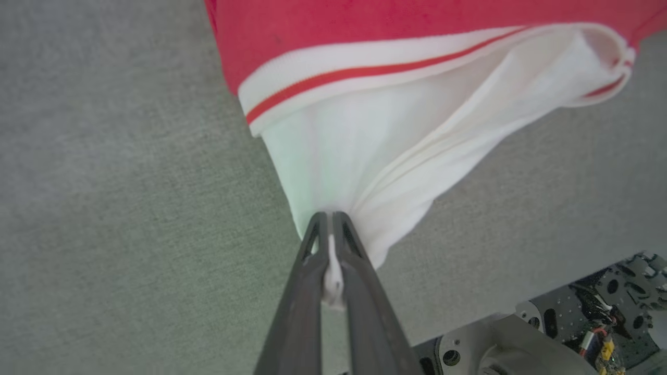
Operator: Report the depth value at the surface at <204, 302>. Use inches.
Robot: 5.0 in.
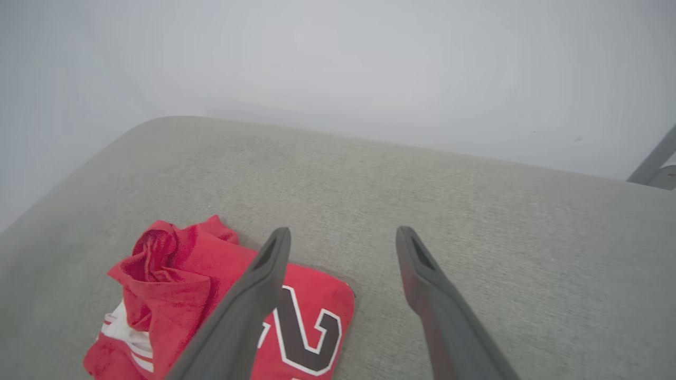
Operator: Report the depth value at the surface at <334, 269>. Use inches.
Robot: 9.8 in.
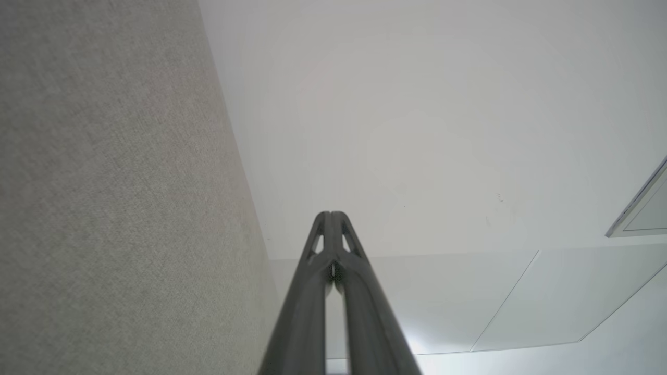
Operator: Report the depth value at the surface at <589, 108>. Use inches.
Robot: 19.3 in.
